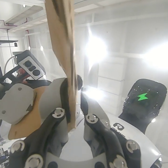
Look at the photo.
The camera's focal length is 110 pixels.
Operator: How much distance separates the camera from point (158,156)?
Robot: 0.337 meters
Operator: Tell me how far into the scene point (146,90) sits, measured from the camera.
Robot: 0.542 meters
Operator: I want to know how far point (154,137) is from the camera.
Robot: 3.154 meters
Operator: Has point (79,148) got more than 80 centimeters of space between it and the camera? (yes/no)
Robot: No
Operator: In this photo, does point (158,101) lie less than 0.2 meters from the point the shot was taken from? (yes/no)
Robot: No
